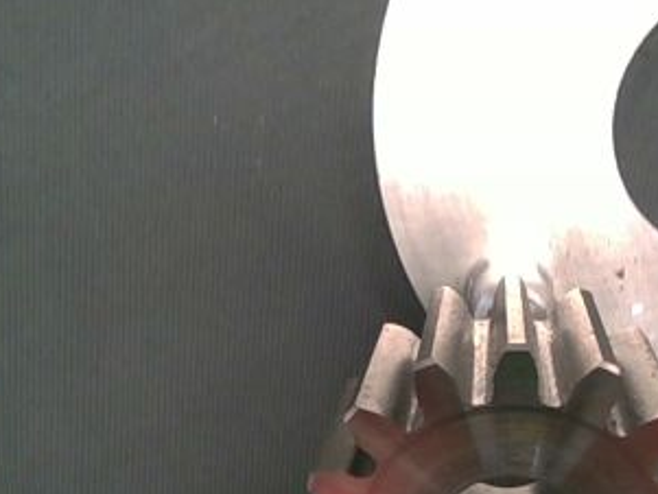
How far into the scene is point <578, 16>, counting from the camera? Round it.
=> 0.15 meters
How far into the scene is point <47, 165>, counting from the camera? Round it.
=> 0.17 meters
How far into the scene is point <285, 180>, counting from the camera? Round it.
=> 0.17 meters
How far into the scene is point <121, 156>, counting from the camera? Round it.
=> 0.17 meters
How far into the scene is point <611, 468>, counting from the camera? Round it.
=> 0.08 meters
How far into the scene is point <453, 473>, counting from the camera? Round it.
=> 0.08 meters
